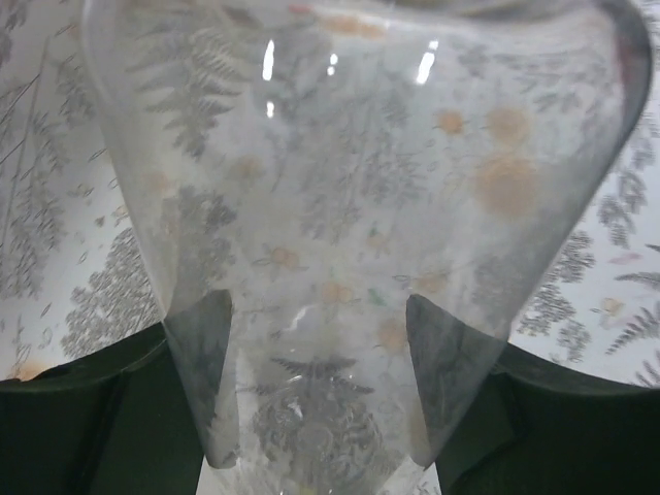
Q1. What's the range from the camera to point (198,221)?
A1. Depth: 24 cm.

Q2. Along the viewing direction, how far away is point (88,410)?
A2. Around 6 cm.

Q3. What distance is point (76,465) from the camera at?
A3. 6 cm.

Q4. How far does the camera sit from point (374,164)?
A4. The camera is 26 cm from point (374,164).

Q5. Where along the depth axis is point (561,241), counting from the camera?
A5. 25 cm from the camera.

